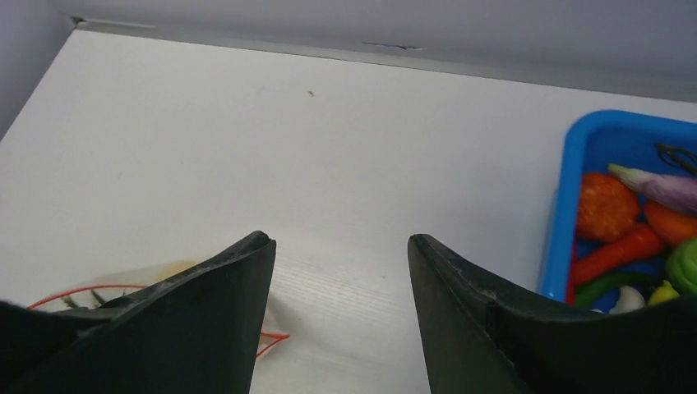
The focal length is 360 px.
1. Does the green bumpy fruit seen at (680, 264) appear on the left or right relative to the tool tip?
I'd say right.
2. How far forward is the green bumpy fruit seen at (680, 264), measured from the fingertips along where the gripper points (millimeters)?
Estimated 76 mm.
